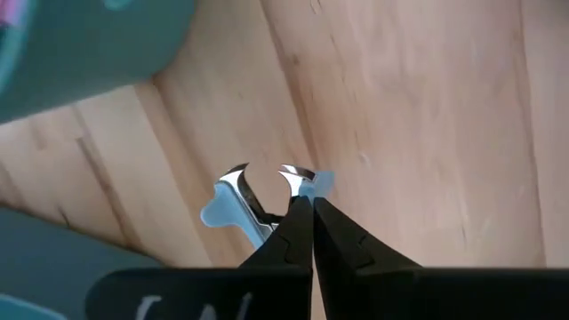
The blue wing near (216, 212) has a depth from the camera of 0.134m.
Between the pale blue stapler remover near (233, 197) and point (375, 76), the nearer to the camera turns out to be the pale blue stapler remover near (233, 197).
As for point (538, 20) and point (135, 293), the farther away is point (538, 20).
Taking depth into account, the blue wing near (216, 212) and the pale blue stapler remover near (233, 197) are 0.013m apart.
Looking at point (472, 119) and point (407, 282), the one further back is point (472, 119).
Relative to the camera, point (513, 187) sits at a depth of 0.187m.
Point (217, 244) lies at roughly 0.209m from the camera.
